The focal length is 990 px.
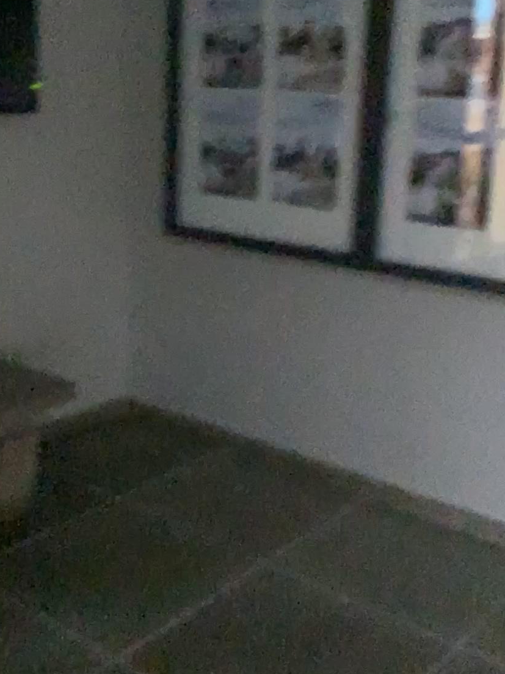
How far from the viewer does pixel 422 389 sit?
11.9 ft

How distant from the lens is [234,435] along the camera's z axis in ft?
13.9

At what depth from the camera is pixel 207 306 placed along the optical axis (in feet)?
13.8

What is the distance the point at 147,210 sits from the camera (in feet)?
14.2

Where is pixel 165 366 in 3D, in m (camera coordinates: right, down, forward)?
(-0.39, 0.13, 4.42)

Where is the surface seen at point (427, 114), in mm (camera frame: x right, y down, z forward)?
(604, -769, 3394)

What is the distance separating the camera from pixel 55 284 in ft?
13.3

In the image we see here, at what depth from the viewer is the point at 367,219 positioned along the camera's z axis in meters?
3.63

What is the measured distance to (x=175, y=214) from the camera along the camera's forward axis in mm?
4185

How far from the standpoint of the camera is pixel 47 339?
407cm

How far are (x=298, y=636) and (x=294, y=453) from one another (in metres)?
1.23

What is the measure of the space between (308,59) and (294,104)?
0.18 meters

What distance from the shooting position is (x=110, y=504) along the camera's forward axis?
3.63 m

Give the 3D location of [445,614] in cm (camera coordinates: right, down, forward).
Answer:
(58, 83, 306)
